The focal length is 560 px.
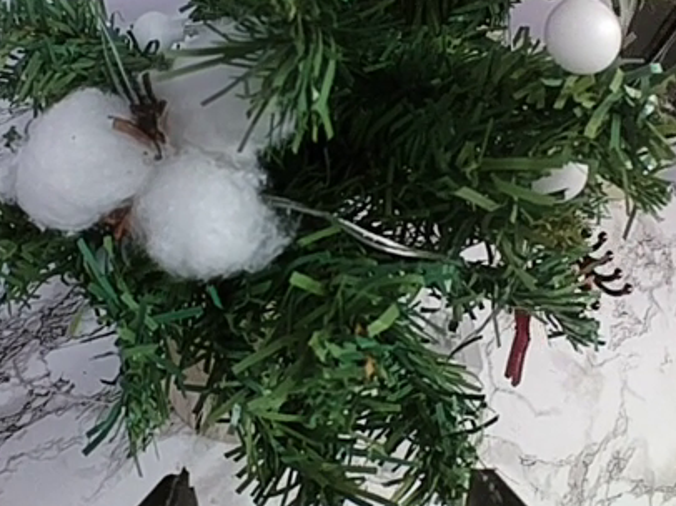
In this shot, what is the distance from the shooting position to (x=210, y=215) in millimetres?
117

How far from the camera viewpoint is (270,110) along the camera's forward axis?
11.6cm

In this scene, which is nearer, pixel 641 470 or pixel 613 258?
pixel 641 470

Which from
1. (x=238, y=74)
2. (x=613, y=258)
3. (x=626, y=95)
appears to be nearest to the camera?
(x=626, y=95)

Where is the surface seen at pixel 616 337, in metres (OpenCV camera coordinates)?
(0.244, 0.077, 0.450)

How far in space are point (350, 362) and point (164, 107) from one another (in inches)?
2.63

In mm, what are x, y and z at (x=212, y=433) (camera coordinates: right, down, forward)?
(-72, 105, 309)

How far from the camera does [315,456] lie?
4.81 inches

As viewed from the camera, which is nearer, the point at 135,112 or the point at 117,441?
the point at 135,112

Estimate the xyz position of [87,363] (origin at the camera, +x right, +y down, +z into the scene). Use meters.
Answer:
(-0.154, 0.070, 0.320)

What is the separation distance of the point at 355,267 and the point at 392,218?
1.5cm

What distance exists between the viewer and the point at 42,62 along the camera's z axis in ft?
0.443

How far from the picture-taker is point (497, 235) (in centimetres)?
12.9

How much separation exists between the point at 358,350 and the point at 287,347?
1.4 centimetres

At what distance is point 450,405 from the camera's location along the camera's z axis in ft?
0.465

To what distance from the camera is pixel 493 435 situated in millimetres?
358

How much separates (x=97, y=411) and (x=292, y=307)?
0.244 metres

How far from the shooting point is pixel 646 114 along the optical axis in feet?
0.302

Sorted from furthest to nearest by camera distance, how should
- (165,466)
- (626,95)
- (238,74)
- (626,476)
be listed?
(626,476) → (165,466) → (238,74) → (626,95)

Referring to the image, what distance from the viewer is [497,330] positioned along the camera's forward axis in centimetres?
41.7

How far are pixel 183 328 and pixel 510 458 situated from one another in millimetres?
296

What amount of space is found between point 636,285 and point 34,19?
0.542 m

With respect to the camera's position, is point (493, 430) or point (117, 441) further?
point (493, 430)
